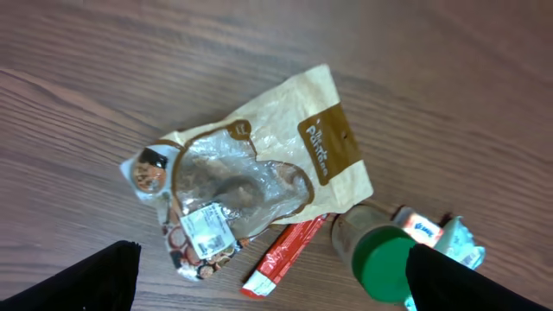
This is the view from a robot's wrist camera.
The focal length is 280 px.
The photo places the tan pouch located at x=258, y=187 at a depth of 11 inches.
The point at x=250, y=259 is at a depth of 13 inches.
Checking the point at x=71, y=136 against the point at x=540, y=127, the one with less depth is the point at x=71, y=136.
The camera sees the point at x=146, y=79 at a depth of 11 inches.
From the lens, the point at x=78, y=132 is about 11 inches away.
